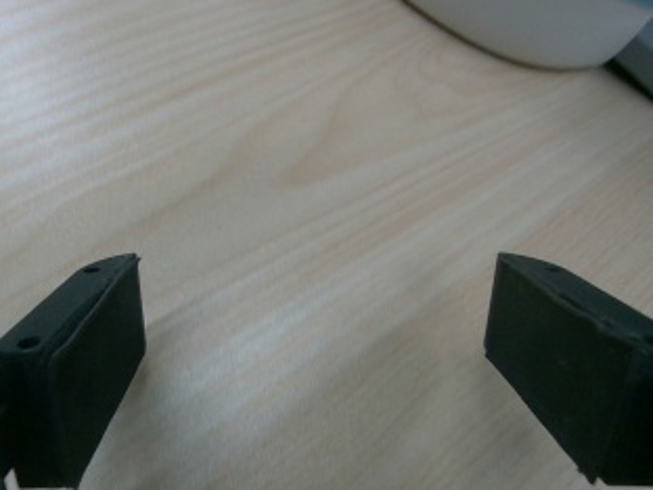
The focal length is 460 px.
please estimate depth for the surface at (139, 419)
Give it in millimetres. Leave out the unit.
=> 101
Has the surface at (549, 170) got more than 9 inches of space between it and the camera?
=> No
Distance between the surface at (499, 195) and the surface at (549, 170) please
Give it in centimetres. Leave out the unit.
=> 2.5
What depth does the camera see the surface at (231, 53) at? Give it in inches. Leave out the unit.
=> 6.7
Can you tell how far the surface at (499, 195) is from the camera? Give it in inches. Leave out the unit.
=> 6.2
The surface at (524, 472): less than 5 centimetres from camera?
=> No
